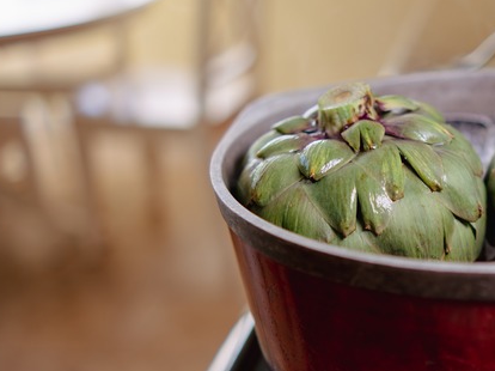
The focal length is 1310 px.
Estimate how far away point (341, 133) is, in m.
0.63
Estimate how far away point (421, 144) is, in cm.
62.6
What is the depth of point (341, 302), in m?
0.55
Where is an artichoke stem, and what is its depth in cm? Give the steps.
Position in the image: (344, 108)
Endpoints: (317, 122), (371, 93)
Apparent span = sqrt((371 - 317)^2 + (122 - 93)^2) = 61 px
True span ≈ 2.9 cm
Depth = focal length * true span / apparent span = 1310 * 2.9 / 61 = 62.3 cm
